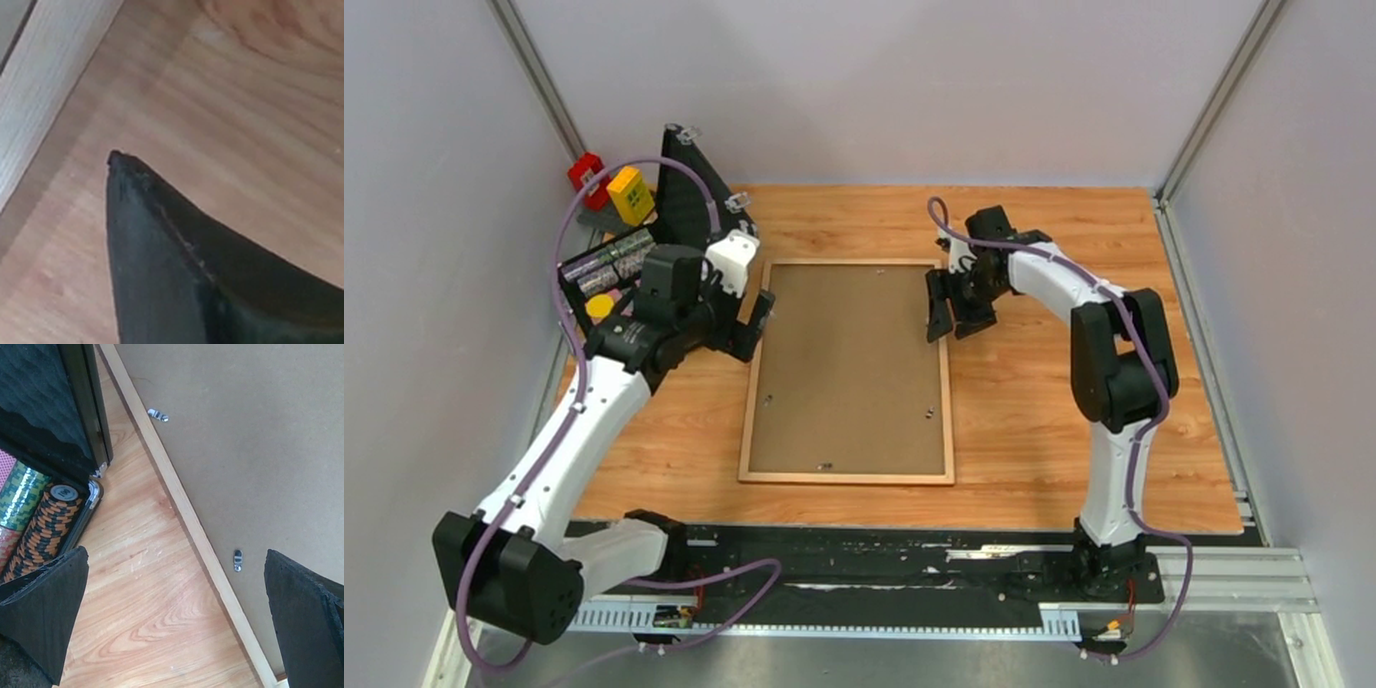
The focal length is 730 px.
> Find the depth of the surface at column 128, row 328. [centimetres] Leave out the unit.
11.7
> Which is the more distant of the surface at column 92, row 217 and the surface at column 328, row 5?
surface at column 92, row 217
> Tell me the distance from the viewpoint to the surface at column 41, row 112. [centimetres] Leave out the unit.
16.4
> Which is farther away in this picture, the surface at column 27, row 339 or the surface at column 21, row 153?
surface at column 27, row 339
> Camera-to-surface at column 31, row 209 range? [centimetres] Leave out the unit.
18.9
